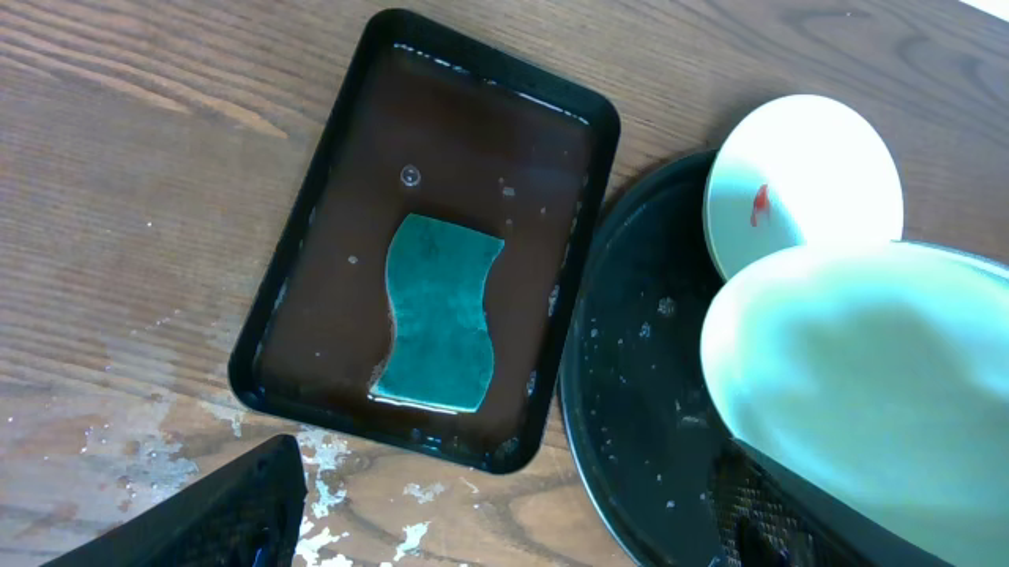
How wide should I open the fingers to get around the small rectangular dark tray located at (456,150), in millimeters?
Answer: 196
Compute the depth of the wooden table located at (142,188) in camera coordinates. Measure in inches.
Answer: 12.4
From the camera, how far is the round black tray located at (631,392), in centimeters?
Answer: 37.1
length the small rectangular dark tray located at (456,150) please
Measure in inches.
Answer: 11.0
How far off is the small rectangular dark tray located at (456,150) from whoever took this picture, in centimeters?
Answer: 36.5
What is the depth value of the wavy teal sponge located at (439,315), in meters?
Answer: 0.328
